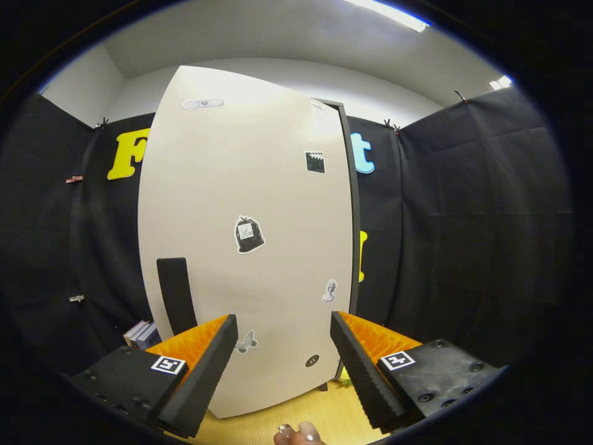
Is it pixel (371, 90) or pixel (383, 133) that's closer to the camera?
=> pixel (383, 133)
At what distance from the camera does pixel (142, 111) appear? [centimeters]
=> 70.3
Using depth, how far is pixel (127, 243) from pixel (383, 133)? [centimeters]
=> 83.7
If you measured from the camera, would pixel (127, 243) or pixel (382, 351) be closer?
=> pixel (382, 351)
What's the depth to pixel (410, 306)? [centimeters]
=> 46.6
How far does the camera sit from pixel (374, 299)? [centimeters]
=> 51.5
